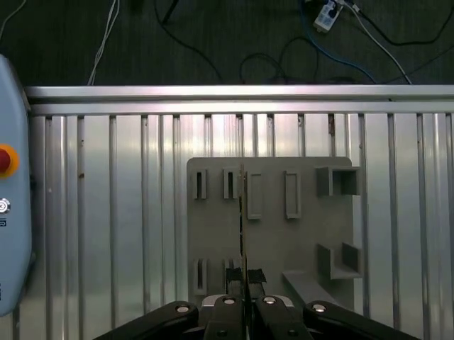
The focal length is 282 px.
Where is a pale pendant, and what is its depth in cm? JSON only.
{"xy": [15, 233], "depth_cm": 30.6}
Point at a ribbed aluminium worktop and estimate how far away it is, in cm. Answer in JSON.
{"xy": [106, 213], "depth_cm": 34.9}
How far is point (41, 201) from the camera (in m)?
0.34
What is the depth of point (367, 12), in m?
1.25
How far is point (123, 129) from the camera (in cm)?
35.3
